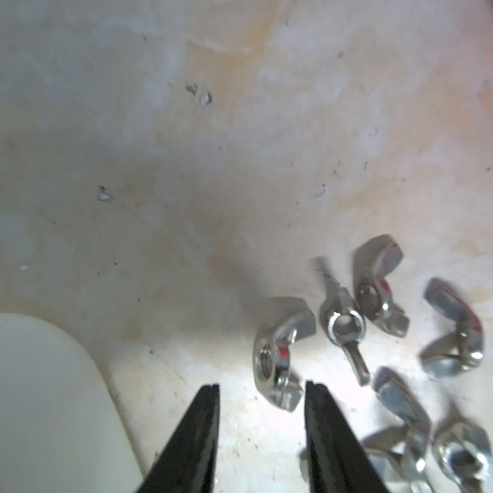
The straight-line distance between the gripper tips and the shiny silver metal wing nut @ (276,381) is 28 mm.
